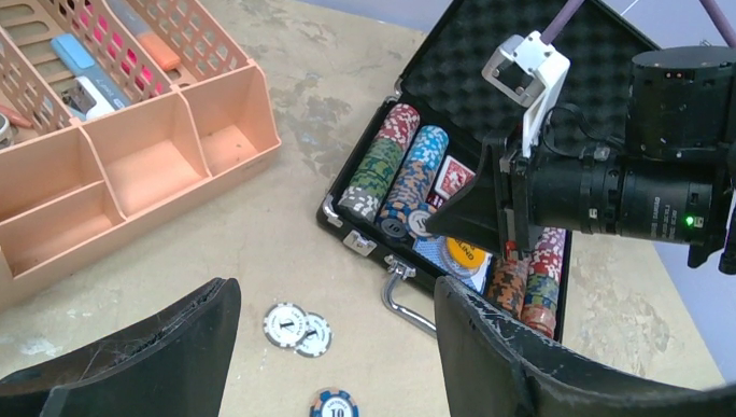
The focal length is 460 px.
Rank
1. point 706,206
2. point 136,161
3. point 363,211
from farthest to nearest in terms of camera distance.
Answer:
point 363,211, point 136,161, point 706,206

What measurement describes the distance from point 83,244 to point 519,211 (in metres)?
0.312

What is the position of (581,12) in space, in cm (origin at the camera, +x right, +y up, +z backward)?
(21.8, 20.0, -47.4)

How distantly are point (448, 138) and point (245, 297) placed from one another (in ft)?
1.011

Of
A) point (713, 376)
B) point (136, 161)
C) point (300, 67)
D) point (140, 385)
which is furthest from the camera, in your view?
point (713, 376)

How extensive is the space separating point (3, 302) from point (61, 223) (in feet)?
0.208

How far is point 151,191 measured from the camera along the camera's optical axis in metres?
0.383

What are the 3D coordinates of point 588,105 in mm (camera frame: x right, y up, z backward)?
(252, 118, -532)

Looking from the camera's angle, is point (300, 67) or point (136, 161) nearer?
point (136, 161)

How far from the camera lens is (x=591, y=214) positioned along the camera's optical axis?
0.313 m

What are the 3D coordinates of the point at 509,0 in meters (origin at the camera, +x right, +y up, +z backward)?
(0.148, 0.218, -0.486)

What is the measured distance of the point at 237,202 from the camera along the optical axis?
44.4 cm

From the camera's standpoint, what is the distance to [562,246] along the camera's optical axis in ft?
1.838

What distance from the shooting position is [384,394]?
1.367 feet

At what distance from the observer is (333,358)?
1.349 ft

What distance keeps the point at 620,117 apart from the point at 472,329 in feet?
1.713

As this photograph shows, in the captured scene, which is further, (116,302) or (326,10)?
(326,10)

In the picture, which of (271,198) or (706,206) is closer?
(706,206)

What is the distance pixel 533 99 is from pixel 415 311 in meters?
0.251

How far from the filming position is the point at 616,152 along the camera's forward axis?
0.311 meters

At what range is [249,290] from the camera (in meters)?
0.407

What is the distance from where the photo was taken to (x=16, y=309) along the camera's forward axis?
1.057 ft

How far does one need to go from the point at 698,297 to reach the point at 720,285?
37 mm
